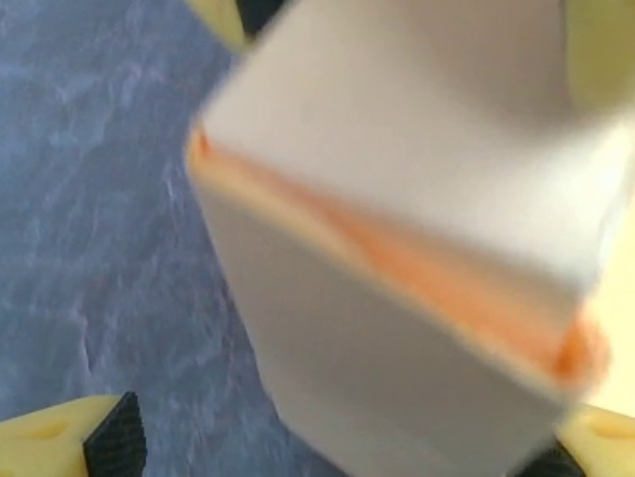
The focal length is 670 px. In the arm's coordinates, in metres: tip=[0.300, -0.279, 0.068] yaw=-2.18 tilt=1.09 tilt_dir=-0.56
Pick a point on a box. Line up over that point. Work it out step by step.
Box: pixel (410, 282)
Where the gripper would land: (324, 426)
Offset right in the picture ≈ 0.012 m
Offset up in the picture ≈ -0.001 m
Picture right, in the arm's axes = (cos(yaw), sin(yaw)) = (cos(-2.18), sin(-2.18)) = (-0.572, -0.820)
Picture up, in the arm's axes = (-sin(yaw), cos(yaw)) = (0.820, -0.572)
Move = offset right * picture right + offset up * picture up = 0.012 * (-0.572, -0.820) + (-0.001) * (0.820, -0.572) = (-0.008, -0.009) m
Goal = tip + move = (0.300, -0.279) + (-0.008, -0.009) = (0.292, -0.288) m
Distance to move = sqrt((-0.008)^2 + (-0.009)^2) = 0.012 m
Already lined up (within 0.02 m)? 0.012 < 0.02, so yes
